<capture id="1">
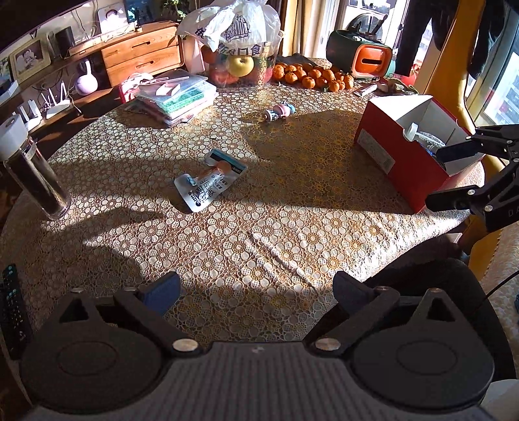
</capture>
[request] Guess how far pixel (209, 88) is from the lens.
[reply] 492 mm.
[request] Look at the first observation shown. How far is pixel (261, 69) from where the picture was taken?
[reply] 546 mm.
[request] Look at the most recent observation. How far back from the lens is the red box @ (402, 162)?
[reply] 374 mm.
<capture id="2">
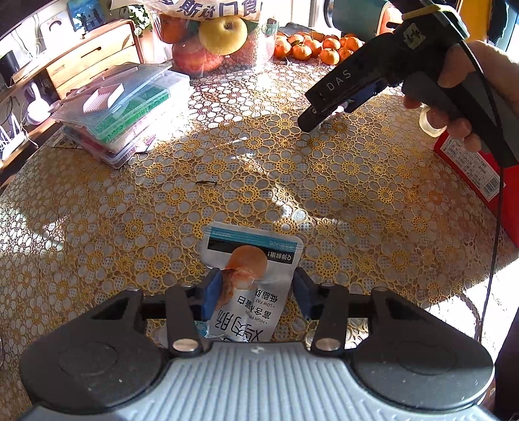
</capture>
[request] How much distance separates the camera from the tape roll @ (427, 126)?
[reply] 154 mm.
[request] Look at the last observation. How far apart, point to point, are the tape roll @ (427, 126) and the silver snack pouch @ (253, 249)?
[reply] 171 mm.
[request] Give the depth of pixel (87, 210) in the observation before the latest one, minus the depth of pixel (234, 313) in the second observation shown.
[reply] 214 mm.
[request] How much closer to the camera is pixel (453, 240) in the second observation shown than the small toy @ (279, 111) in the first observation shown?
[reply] 293 mm.
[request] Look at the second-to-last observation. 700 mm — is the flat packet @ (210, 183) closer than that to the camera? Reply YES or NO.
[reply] YES.
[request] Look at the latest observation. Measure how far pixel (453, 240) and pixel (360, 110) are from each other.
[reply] 207 mm.
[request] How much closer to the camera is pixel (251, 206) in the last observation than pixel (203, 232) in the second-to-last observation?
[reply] 136 mm.
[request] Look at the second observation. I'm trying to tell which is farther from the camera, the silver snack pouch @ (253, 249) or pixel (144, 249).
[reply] Pixel (144, 249).
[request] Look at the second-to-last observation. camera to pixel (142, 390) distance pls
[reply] 40 mm.
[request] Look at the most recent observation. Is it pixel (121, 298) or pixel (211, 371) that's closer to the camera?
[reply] Pixel (211, 371).
